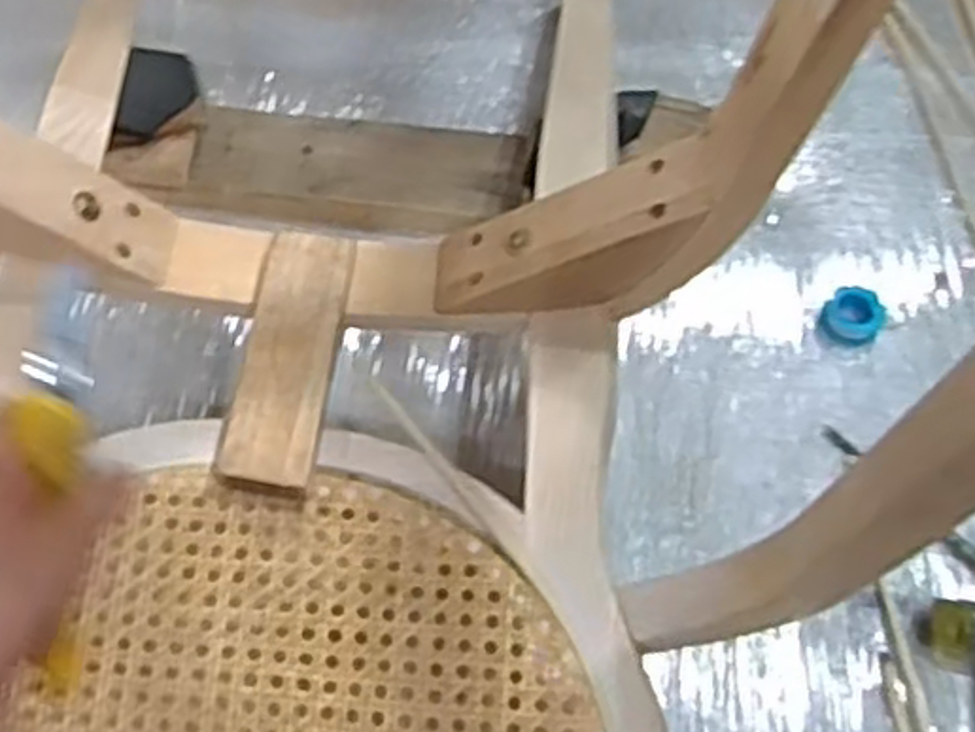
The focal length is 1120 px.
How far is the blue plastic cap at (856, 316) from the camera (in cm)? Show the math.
Endpoints: (818, 316), (886, 316)
Actual size ≈ 5.0 cm
Size in the image = 886 − 818 = 68 px
Distance = focal length × actual size / size in the image = 1120 × 5.0 / 68 = 82.4 cm
